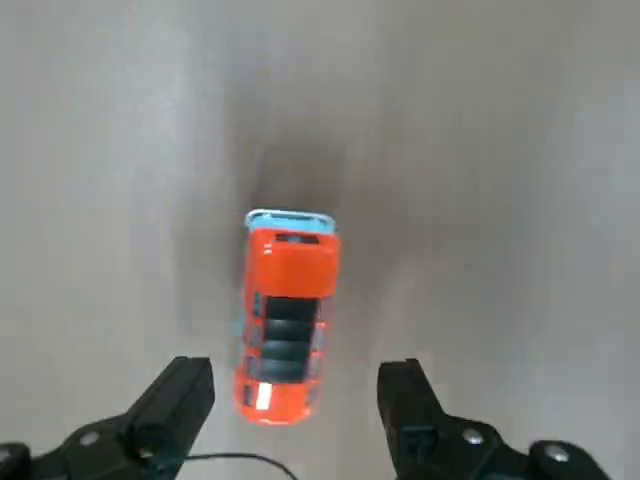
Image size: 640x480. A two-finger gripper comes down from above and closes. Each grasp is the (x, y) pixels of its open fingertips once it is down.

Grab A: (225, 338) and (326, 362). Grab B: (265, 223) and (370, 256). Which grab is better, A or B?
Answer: A

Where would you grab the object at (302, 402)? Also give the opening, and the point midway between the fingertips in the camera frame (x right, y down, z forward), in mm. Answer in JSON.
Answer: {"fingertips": [[221, 308], [337, 314]], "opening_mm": 67, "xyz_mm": [-24, 39, 223]}

